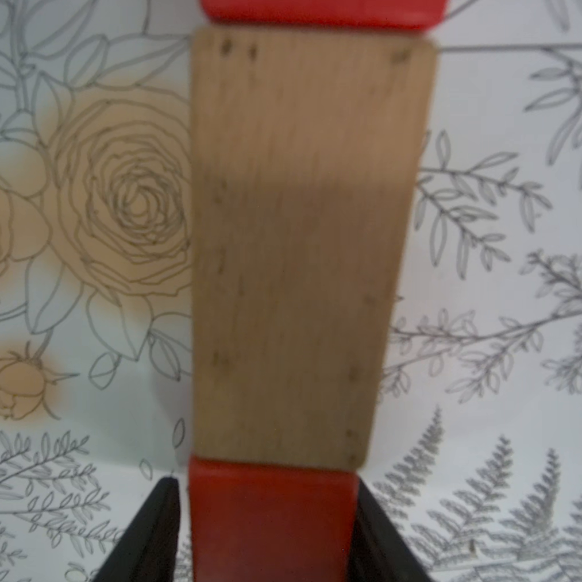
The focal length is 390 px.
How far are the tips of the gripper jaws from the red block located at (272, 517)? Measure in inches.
Measured from the fingertips, the red block located at (272, 517) is 1 in away.
